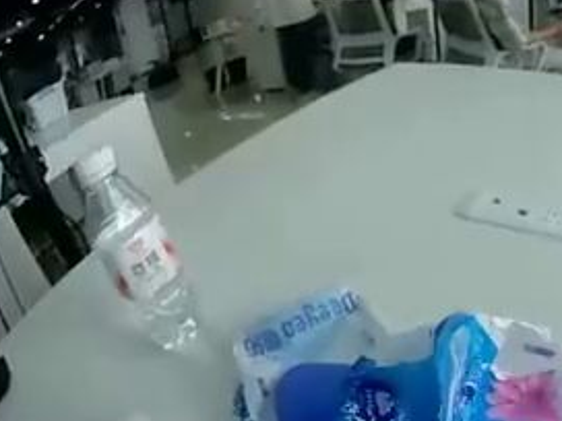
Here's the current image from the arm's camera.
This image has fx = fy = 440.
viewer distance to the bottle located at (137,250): 316 millimetres
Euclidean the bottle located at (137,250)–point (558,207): 382 millimetres
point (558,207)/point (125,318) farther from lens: point (125,318)
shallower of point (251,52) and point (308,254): point (308,254)
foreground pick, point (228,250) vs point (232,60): point (228,250)
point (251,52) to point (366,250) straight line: 4310 millimetres
